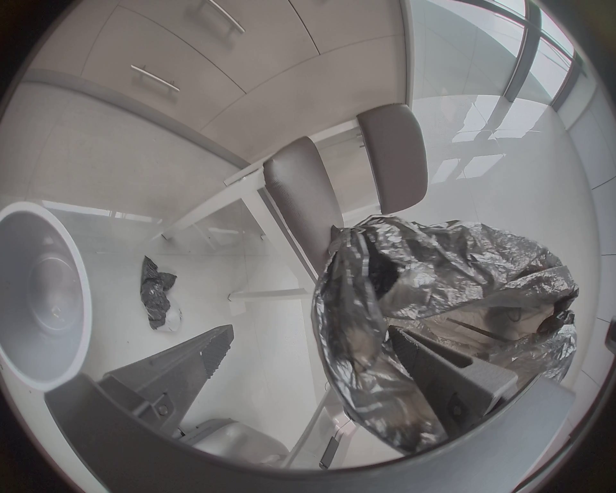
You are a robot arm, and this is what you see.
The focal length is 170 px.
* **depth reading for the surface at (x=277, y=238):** 332 millimetres
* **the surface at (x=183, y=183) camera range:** 486 millimetres
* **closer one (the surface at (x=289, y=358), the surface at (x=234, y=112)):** The surface at (x=234, y=112)
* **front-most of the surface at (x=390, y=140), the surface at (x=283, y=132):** The surface at (x=390, y=140)
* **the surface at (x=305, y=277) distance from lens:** 405 millimetres
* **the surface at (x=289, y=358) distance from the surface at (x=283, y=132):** 1131 millimetres
